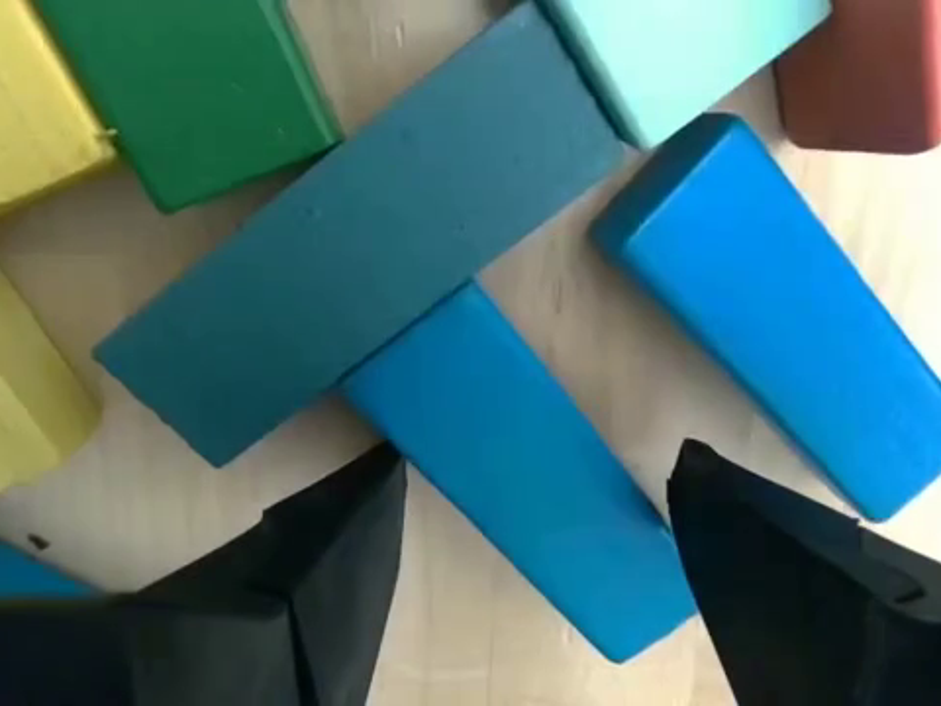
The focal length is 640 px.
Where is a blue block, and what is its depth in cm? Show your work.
Position in the image: (512, 471)
Endpoints: (478, 531), (596, 434)
Size in pixels = sqrt((596 - 478)**2 + (531 - 434)**2) = 153 px
True size ~ 2.5 cm
Depth = focal length * true size / size in pixels = 640 * 2.5 / 153 = 10.5 cm
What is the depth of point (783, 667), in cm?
7.4
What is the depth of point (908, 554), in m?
0.067
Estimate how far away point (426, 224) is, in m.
0.083
